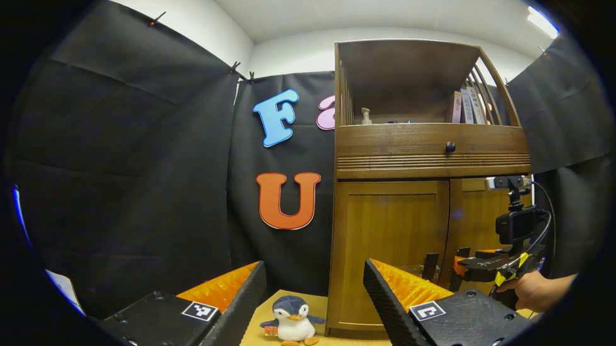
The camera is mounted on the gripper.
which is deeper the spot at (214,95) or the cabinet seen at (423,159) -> The spot at (214,95).
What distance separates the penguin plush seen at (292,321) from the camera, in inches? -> 16.1 inches.
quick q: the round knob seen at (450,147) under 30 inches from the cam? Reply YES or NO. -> YES.
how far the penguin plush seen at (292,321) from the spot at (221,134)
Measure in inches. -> 37.1 inches.
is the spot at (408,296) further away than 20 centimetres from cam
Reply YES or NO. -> NO.
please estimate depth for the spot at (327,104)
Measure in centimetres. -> 106.0 centimetres.
